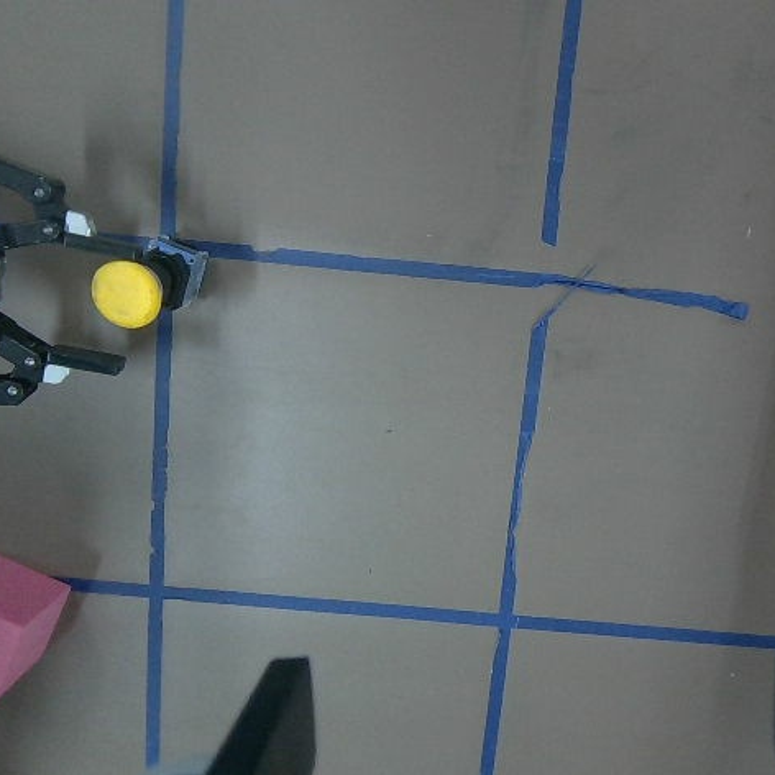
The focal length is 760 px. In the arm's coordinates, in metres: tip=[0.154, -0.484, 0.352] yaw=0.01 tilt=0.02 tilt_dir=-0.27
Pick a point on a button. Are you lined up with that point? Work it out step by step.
Button: at (125, 291)
Spot straight below the gripper: (492, 425)
Error right in the image ≈ -0.201 m
Error up in the image ≈ 0.091 m
Image right, in the arm's axes = (cos(yaw), sin(yaw)) = (cos(0.01), sin(0.01)) = (1.000, 0.010)
Image up, in the arm's axes = (-sin(yaw), cos(yaw)) = (-0.010, 1.000)
Move = error right · image right + error up · image up = -0.201 · (1.000, 0.010) + 0.091 · (-0.010, 1.000) = (-0.202, 0.089) m
New position = tip + move = (0.154, -0.484) + (-0.202, 0.089) = (-0.048, -0.395) m
Distance to move = √((-0.202)² + 0.089²) = 0.221 m
Lined up (within 0.02 m)? 0.221 ≥ 0.02, so no
